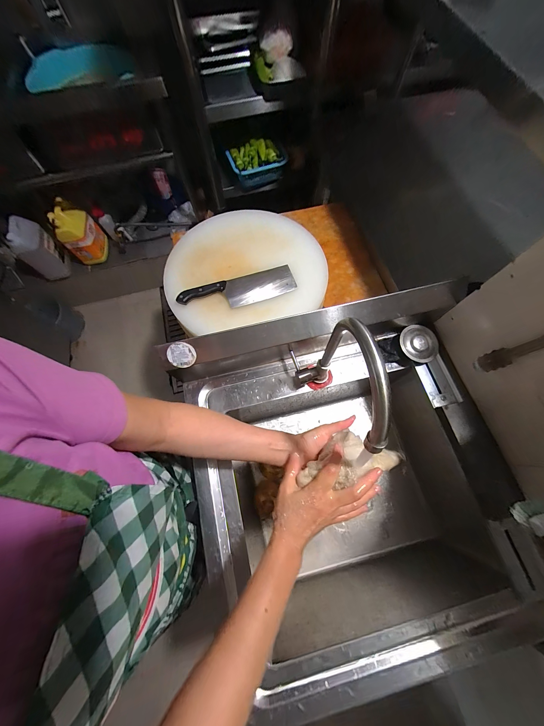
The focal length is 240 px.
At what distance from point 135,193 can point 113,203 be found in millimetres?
157

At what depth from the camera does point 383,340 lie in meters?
0.537

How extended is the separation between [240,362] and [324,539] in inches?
18.92

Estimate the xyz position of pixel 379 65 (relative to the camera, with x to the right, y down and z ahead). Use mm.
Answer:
(310, -857, 703)

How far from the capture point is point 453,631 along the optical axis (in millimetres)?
382

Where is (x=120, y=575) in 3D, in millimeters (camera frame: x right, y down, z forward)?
(-121, 169, 194)

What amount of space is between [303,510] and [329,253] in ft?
2.159

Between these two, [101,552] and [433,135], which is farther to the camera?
[433,135]

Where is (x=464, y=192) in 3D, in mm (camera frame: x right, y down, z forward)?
(846, -746, 1069)

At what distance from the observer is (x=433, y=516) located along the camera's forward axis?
0.557 meters

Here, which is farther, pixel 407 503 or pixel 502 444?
pixel 407 503

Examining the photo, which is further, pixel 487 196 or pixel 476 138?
pixel 487 196

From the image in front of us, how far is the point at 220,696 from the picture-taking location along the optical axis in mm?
221

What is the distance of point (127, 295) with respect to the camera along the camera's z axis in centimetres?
139.4

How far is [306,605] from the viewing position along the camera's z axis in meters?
0.495

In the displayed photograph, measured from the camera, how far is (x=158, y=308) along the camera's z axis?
1476 millimetres

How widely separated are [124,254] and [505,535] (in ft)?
5.630

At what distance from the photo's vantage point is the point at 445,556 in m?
0.519

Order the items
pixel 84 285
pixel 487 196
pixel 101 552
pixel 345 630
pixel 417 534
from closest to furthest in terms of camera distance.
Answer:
pixel 101 552, pixel 345 630, pixel 417 534, pixel 487 196, pixel 84 285

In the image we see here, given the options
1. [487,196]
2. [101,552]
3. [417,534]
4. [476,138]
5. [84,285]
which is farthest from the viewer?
[84,285]

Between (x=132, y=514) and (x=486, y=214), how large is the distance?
5.234 feet

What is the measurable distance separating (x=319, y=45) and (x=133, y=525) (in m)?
1.064

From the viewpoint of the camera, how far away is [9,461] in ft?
0.517
